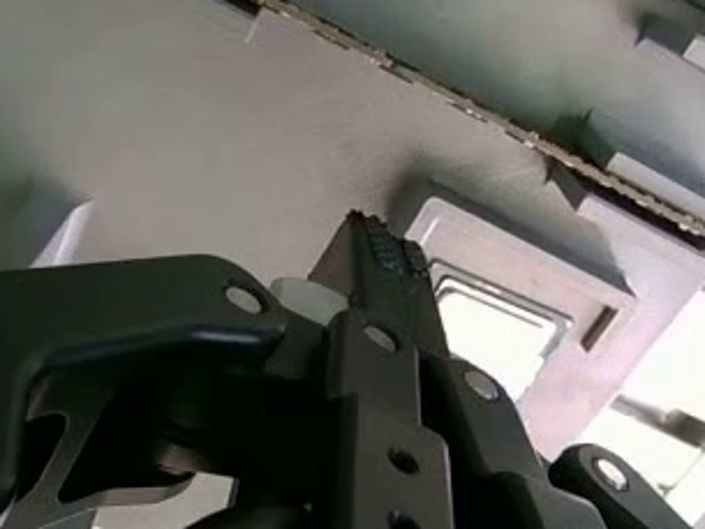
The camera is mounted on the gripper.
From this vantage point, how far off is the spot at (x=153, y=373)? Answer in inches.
4 inches
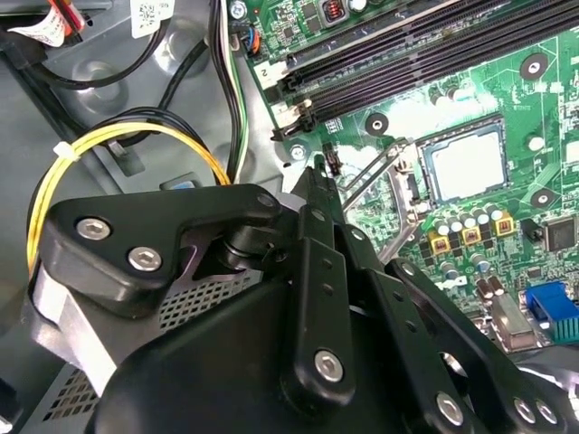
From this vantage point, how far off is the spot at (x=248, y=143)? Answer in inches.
8 inches
